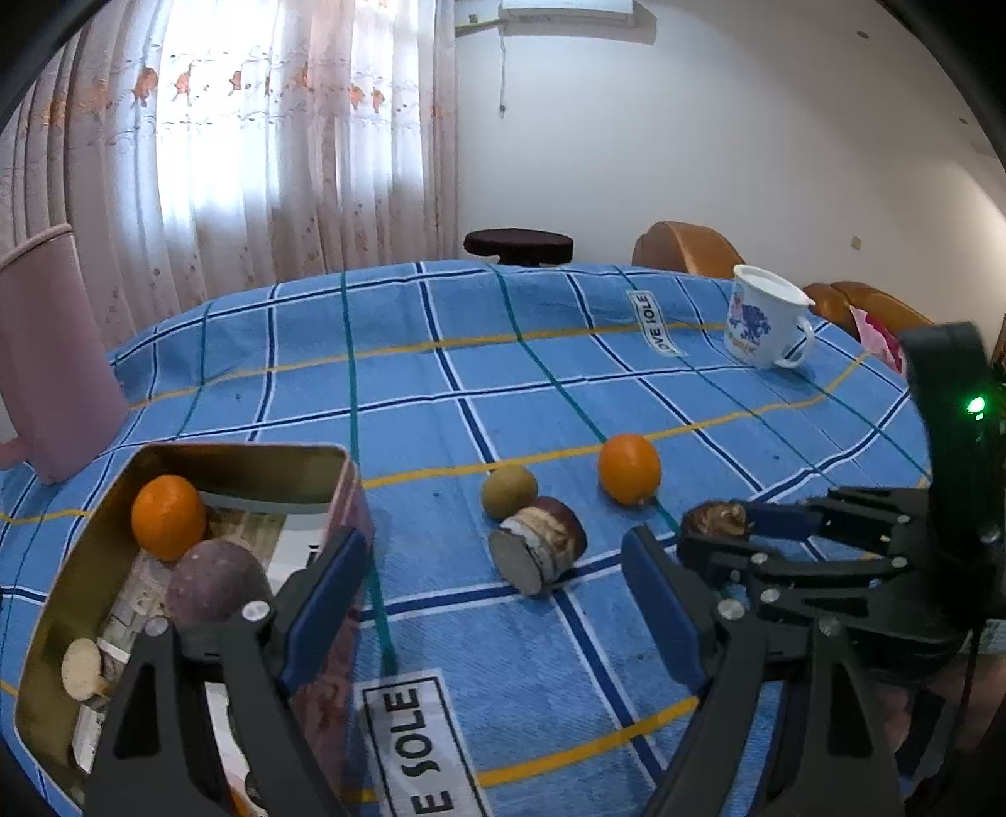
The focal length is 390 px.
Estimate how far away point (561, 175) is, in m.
1.988
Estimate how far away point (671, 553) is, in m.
0.173
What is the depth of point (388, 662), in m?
0.128
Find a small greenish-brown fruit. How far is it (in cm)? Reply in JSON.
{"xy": [511, 486], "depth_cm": 18.5}
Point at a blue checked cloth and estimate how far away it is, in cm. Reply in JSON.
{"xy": [434, 370], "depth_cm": 30.8}
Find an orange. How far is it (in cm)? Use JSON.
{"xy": [630, 460], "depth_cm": 19.1}
